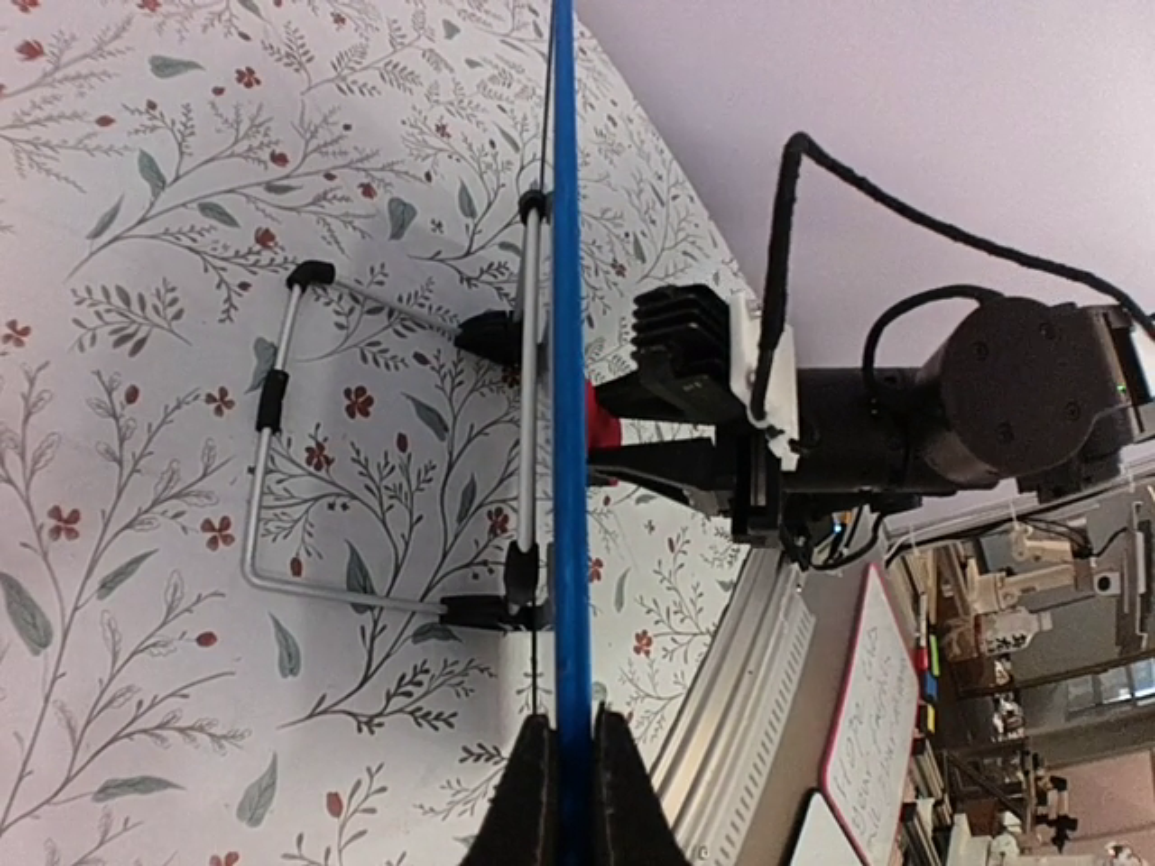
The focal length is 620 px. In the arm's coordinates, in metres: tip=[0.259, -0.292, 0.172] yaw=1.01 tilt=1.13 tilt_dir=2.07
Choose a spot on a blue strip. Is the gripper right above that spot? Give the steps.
Blue strip: pixel (571, 549)
Where the gripper would land: (254, 697)
Gap right in the image ≈ -0.007 m (measured in the arm's xy plane; from this camera angle, the point appears right of the landing spot)
Gap up in the image ≈ 0.031 m
Image right, in the arm's axes = (cos(yaw), sin(yaw)) = (cos(1.01), sin(1.01)) = (0.532, 0.847)
Image up, in the arm's axes = (-sin(yaw), cos(yaw)) = (-0.847, 0.532)
Move = gap right × image right + gap up × image up = -0.007 × (0.532, 0.847) + 0.031 × (-0.847, 0.532) = (-0.030, 0.011) m
Target = tip + move = (0.259, -0.292) + (-0.030, 0.011) = (0.229, -0.281) m
Distance to move = √((-0.030)² + 0.011²) = 0.032 m
Lined up (within 0.02 m)? 0.032 ≥ 0.02, so no
